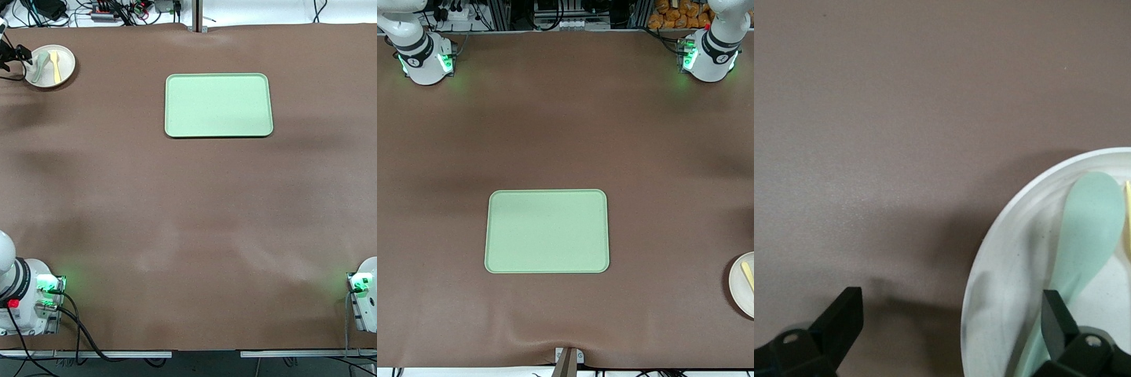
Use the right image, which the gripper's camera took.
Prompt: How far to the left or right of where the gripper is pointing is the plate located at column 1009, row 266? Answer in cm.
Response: Right by 3cm

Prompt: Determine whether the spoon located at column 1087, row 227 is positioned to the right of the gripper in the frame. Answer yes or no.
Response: Yes

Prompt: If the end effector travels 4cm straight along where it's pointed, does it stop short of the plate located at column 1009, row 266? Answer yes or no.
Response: No

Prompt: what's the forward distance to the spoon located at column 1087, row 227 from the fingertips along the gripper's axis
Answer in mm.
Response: 14mm

